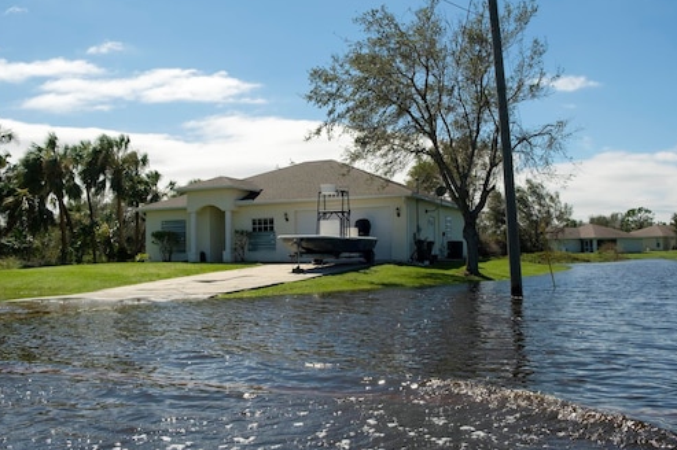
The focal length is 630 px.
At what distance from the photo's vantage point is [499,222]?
53.6 m

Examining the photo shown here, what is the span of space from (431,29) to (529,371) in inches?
787

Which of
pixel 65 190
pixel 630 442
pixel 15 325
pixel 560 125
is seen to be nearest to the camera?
pixel 630 442

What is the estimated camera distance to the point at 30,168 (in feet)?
115

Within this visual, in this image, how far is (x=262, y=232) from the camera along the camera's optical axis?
1184 inches

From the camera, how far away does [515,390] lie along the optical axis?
18.8 feet

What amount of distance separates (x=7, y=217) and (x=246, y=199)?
17.0m

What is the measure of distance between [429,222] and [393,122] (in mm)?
7595

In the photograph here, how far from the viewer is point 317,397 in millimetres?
5647

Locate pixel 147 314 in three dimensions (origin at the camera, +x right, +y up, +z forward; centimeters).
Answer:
(-382, -180, 1248)

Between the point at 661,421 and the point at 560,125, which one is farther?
the point at 560,125

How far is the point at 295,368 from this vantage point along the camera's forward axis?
7012mm

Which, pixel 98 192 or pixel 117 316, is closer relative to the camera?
pixel 117 316

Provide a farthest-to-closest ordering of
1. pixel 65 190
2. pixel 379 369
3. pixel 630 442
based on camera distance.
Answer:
1. pixel 65 190
2. pixel 379 369
3. pixel 630 442

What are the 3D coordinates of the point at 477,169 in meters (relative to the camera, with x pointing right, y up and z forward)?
(6.35, 2.54, 29.00)

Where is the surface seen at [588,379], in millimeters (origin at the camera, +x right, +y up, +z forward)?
(2490, -1540, 6305)

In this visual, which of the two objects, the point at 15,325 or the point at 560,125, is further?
the point at 560,125

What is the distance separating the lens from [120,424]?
4888 millimetres

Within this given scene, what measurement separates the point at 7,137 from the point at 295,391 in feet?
125

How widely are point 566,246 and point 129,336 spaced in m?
76.4

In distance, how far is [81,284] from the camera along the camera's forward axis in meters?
19.3

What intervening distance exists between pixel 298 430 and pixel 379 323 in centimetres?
636

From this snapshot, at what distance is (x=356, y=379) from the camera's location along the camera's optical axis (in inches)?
252
